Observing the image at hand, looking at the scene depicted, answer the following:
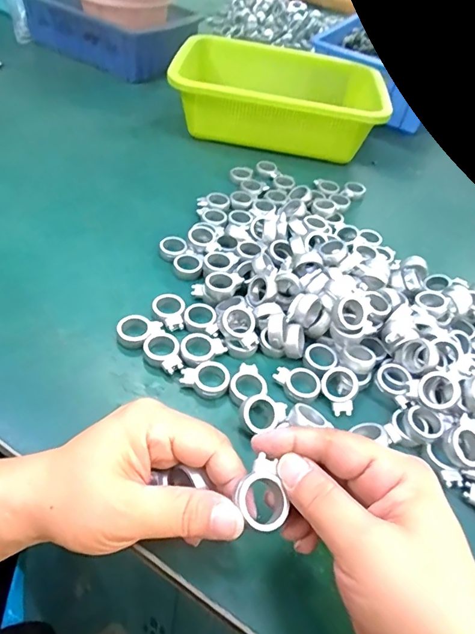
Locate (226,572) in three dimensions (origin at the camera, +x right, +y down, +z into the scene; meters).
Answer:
(-0.006, 0.140, 0.241)

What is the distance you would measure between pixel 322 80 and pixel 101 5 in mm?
344

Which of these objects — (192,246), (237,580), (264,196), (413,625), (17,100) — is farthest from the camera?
(17,100)

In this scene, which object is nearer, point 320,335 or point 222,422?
point 222,422

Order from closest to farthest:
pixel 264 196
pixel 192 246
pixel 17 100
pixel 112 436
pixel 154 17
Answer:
pixel 112 436, pixel 192 246, pixel 264 196, pixel 17 100, pixel 154 17

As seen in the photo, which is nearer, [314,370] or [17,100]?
[314,370]

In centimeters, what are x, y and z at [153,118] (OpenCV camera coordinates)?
(-11.3, -26.5, 59.0)

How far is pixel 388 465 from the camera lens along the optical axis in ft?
0.64

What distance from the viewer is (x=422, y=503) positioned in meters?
0.18

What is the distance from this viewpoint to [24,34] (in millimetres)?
730

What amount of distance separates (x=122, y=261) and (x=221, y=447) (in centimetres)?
23.8

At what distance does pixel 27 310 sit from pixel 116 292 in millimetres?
69

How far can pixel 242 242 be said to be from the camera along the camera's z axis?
1.335 ft

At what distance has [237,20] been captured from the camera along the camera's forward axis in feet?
2.90

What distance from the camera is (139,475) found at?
0.21 m

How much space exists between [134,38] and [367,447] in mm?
637

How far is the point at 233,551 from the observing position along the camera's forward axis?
0.25 m

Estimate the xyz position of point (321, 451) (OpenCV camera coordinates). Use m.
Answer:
(0.040, 0.063, 0.208)

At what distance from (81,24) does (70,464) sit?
678mm

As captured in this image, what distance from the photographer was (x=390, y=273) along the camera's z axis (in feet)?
1.29

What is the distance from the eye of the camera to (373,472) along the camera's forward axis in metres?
0.20

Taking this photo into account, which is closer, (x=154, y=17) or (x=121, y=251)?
(x=121, y=251)

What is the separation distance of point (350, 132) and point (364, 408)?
352mm
